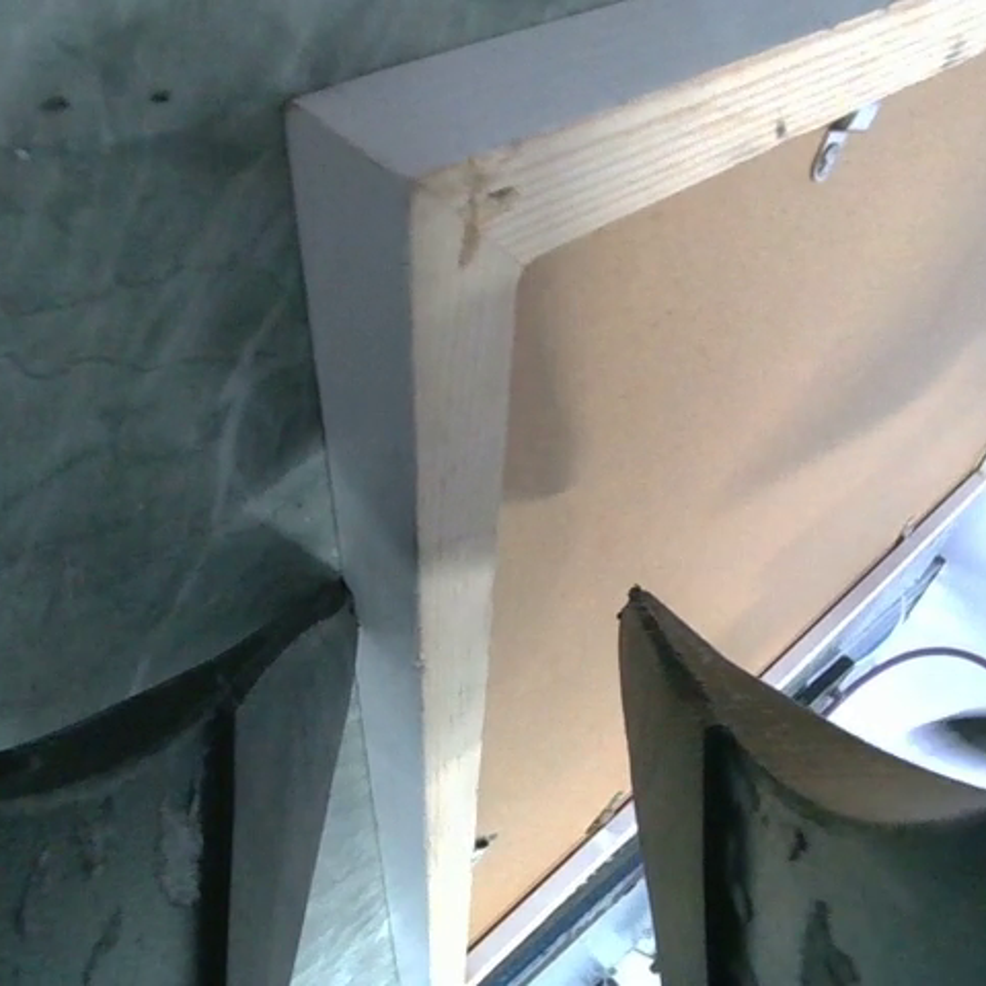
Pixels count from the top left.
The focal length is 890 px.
**Which direction, left or right, aligns the end effector with the brown board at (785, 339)?**
right

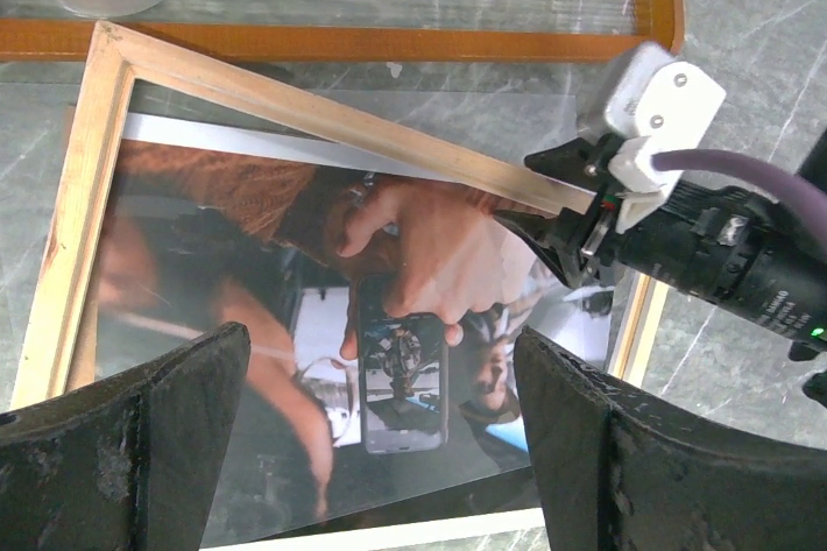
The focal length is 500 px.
**Which direction, left or right, aligns the end effector with the pane at (598, 14)?**
right

